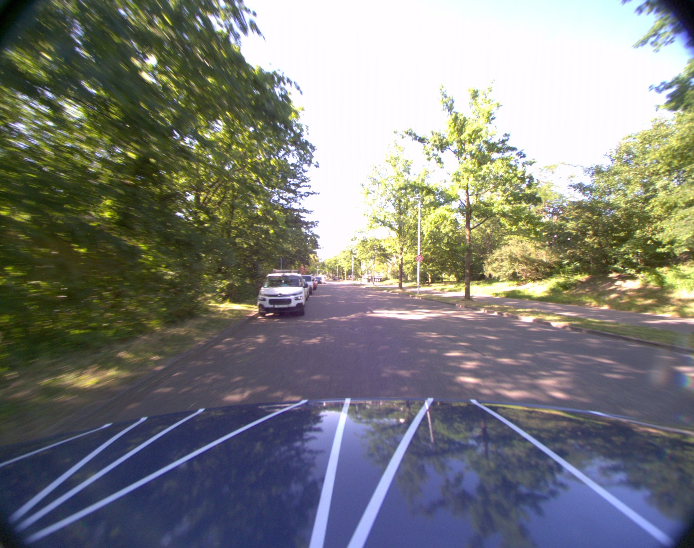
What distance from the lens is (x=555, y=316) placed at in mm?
11206

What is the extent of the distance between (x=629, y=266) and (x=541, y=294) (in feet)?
15.5

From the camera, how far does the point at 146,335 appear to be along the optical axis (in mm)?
5788

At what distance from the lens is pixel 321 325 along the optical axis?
842 centimetres

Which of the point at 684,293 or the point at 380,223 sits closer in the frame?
the point at 684,293

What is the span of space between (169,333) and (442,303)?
14.8m

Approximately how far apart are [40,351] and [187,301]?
323cm

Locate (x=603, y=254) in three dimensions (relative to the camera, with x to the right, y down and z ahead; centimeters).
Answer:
(1458, -126, 1394)

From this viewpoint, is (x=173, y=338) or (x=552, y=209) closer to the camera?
(x=173, y=338)

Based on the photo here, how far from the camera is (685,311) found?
33.0ft

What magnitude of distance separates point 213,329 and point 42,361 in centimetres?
357

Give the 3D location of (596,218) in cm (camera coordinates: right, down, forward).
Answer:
(1444, -337, 1419)

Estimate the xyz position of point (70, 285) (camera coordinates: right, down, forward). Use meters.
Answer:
(-4.21, 0.14, 3.70)

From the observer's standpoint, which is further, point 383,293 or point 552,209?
point 552,209

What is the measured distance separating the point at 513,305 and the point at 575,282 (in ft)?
15.3

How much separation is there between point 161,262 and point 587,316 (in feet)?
53.8

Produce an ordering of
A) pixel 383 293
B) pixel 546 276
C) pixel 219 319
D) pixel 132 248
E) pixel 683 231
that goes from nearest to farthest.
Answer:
pixel 132 248 → pixel 219 319 → pixel 683 231 → pixel 546 276 → pixel 383 293

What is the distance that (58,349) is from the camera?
4.12 meters

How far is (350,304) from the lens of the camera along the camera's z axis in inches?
566

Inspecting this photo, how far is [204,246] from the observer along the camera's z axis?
6496 mm

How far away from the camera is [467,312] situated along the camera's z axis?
13329 mm

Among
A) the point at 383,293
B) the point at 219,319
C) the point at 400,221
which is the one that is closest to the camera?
the point at 219,319

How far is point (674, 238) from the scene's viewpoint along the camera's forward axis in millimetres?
9231
